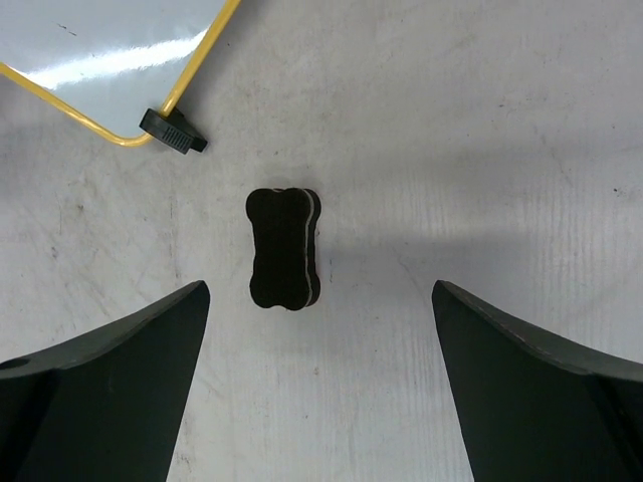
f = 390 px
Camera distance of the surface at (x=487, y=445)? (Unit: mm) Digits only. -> 103
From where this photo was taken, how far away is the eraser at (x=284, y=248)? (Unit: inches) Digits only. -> 8.9
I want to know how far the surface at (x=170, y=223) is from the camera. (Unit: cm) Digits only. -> 27.7
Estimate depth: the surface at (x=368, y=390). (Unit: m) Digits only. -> 0.231
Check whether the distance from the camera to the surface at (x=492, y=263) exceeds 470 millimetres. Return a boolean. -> False
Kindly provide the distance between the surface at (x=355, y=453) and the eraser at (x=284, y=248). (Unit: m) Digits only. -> 0.132
